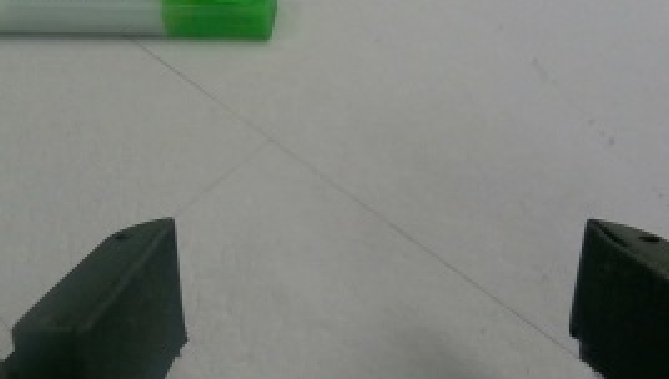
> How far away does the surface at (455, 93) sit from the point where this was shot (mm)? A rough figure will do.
roughly 191 mm
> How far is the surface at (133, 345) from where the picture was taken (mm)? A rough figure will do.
roughly 75 mm
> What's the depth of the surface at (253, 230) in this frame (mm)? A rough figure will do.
roughly 159 mm
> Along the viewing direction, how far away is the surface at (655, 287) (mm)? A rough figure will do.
roughly 76 mm
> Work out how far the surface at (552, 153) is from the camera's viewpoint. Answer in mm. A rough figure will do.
roughly 174 mm
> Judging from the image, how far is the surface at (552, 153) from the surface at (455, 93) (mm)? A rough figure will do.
roughly 39 mm
